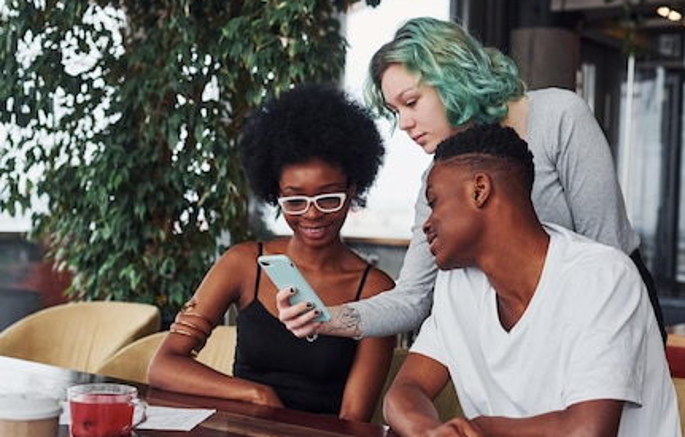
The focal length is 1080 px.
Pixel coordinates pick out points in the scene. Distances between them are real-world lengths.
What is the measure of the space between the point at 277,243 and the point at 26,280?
7.56ft

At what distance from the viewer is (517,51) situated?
22.1ft

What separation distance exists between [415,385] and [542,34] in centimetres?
520

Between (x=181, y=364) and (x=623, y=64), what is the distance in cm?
569

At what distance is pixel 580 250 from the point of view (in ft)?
5.79

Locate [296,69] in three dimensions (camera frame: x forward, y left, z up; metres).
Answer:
(3.69, 0.16, 0.51)

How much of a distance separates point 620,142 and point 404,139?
7.64ft

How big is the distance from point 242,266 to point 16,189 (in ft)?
6.05

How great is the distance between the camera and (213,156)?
4.02 metres

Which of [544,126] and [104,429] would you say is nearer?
[104,429]

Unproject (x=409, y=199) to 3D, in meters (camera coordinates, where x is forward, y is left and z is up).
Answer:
(5.80, -0.36, 0.10)

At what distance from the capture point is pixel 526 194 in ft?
5.97

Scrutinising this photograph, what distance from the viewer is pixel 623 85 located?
733 centimetres

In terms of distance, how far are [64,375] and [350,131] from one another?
909mm

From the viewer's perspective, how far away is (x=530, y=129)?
88.2 inches

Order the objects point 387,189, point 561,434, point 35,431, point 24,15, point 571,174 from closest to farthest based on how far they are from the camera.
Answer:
point 35,431, point 561,434, point 571,174, point 24,15, point 387,189

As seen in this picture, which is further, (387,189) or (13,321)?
(387,189)

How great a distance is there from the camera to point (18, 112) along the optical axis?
4001 mm

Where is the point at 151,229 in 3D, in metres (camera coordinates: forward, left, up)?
(4.19, 0.74, -0.04)

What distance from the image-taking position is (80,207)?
4219 mm

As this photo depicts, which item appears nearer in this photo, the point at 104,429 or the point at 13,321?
the point at 104,429

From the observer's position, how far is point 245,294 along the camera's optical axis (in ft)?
8.25

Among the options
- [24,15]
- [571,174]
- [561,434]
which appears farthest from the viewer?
[24,15]
